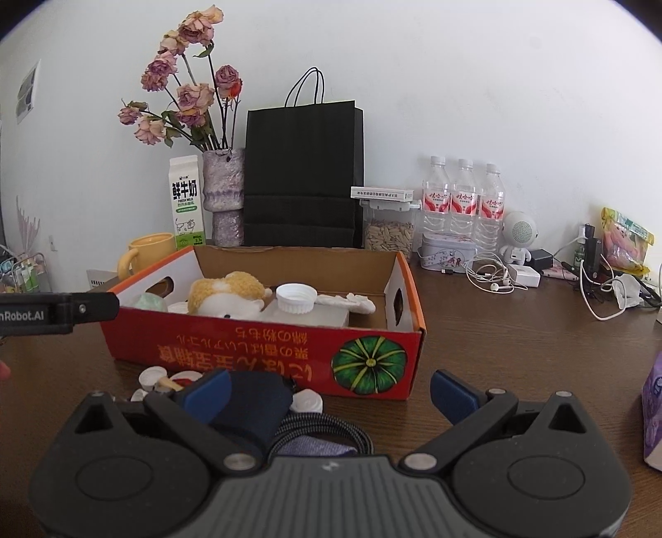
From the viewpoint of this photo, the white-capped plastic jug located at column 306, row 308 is 12.0 in away.
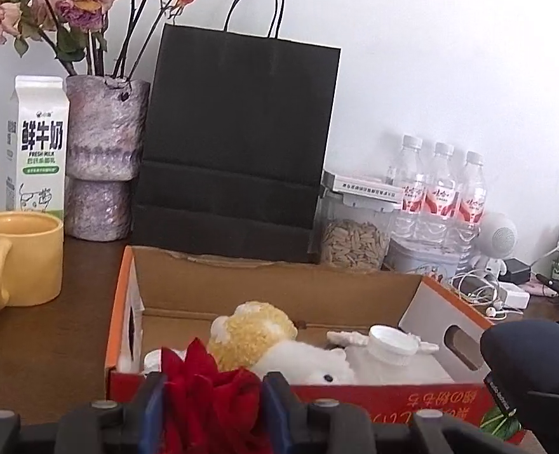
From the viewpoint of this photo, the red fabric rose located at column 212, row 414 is 5.2 in away.
